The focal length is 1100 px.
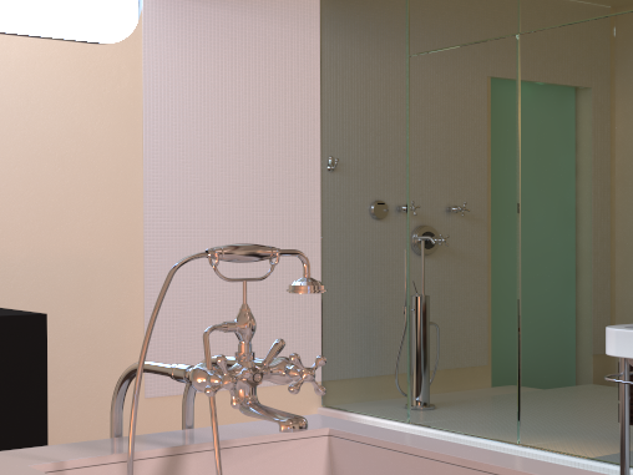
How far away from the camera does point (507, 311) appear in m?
4.84

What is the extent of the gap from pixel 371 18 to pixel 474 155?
101 cm

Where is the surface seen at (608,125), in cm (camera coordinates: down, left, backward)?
(-44, -114, -443)

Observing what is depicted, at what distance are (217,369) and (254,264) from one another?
379 centimetres

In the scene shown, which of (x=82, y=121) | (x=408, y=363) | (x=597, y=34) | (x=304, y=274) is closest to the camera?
(x=304, y=274)

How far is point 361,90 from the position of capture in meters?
5.60

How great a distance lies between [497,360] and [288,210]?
1428mm

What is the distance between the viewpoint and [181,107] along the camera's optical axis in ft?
17.5

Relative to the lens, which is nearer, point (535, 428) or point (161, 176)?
point (535, 428)

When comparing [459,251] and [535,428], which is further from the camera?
[459,251]

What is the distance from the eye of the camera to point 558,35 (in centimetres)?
464

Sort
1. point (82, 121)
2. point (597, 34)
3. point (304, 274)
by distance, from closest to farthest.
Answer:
point (304, 274)
point (597, 34)
point (82, 121)

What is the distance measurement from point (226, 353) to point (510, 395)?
144 centimetres

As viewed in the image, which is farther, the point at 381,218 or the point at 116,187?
the point at 381,218

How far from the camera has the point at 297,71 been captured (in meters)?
5.77

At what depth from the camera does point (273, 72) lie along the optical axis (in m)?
5.68

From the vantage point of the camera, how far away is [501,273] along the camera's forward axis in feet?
16.0

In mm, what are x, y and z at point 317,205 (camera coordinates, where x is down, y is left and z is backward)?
(-170, -1, -5838)

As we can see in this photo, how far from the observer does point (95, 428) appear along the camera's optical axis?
505cm

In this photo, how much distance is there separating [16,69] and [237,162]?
1226 millimetres

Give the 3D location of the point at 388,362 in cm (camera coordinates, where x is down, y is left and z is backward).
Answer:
(61, -35, -545)

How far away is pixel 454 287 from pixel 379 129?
0.92 metres

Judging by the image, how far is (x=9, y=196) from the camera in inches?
188
